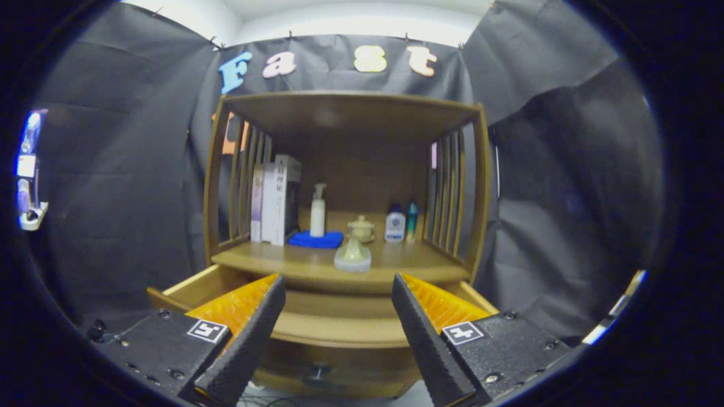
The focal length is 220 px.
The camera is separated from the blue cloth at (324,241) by 57.7 cm.
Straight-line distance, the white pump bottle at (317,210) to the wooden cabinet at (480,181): 47.5 cm.
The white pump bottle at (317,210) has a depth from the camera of 67.0 cm.
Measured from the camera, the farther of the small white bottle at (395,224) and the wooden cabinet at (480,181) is the small white bottle.
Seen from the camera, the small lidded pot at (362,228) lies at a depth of 64.0 cm.
